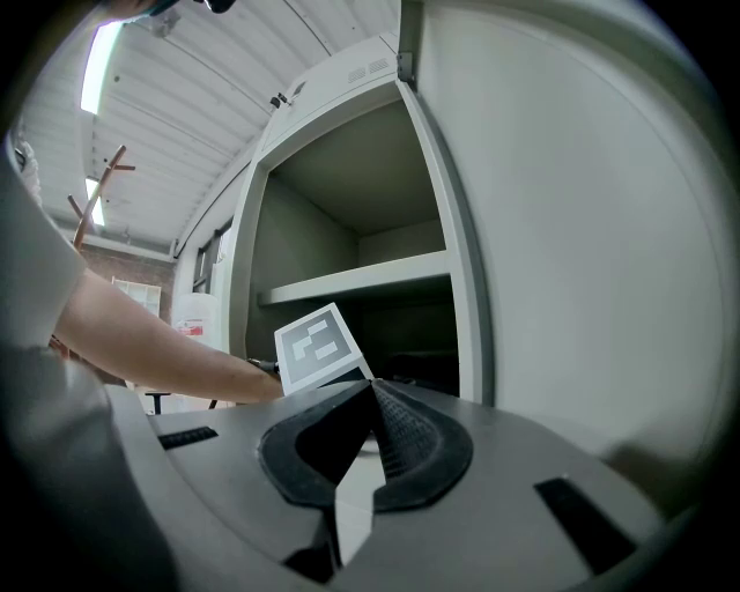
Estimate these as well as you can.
[request] how far away is pixel (459, 294) from the camera in this shot
A: 13 cm B: 8 cm
[reply] B
[request] Estimate depth: pixel (259, 183).
A: 22 cm B: 42 cm C: 12 cm D: 6 cm
[reply] A
[request] Depth of pixel (420, 334) from the viewer?
A: 84 cm B: 149 cm C: 48 cm
[reply] C
[request] If I'm looking through this camera, how far away is pixel (252, 334)?
A: 11 cm B: 21 cm
[reply] B
[request] Need to know if pixel (361, 230) is further from the camera than pixel (466, 327).
A: Yes B: No
[reply] A
[request] Tell me the distance between pixel (420, 334) and pixel (466, 327).
A: 79 cm B: 42 cm C: 148 cm D: 23 cm
[reply] B
